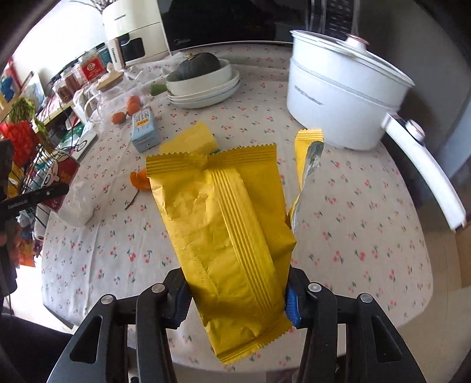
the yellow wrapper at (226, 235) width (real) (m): 0.061
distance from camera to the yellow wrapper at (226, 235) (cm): 8.0
